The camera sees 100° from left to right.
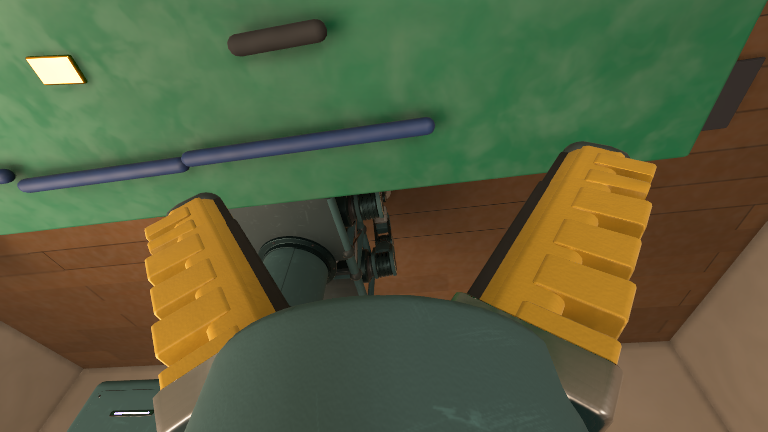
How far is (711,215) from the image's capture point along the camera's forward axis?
4.312 feet

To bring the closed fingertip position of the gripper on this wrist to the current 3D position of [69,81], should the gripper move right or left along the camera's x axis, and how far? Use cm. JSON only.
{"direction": "left", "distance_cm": 27.9}

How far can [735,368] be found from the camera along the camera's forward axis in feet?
5.044

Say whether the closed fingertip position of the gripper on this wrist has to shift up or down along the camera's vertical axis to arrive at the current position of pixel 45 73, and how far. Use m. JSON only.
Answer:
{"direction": "up", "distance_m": 0.120}

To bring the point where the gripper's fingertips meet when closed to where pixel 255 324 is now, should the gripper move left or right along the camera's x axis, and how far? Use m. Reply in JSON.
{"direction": "left", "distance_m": 0.021}

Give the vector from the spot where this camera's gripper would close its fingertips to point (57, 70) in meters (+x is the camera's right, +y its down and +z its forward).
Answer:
(-0.284, -0.122, 0.163)

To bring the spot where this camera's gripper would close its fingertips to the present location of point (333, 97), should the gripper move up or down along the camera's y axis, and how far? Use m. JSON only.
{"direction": "up", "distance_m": 0.103}

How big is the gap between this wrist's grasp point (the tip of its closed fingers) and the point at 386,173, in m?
0.232

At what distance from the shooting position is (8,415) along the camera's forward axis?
80.64 inches

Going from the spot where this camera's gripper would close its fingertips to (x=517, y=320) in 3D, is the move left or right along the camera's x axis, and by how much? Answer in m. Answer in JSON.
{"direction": "right", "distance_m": 0.022}

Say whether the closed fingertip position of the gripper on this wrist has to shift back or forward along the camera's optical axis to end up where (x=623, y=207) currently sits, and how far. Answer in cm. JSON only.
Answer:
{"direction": "back", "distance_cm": 4.4}

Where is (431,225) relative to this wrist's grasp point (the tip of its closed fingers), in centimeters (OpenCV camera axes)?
(20.4, 4.5, 128.1)

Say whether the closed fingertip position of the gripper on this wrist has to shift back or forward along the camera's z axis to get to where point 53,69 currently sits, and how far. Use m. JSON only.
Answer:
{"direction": "forward", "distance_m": 0.163}

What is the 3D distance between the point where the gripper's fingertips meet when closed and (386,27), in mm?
200

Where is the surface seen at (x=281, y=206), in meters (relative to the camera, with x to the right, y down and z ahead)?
(-0.221, -0.021, 0.700)

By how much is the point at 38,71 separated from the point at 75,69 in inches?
1.34

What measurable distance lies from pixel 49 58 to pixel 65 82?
0.065 ft

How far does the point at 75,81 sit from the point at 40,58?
0.086 ft

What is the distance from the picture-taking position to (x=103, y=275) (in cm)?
170.9

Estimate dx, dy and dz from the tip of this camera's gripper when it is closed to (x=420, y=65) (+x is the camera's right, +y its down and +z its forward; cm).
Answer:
(3.0, -12.3, 15.6)
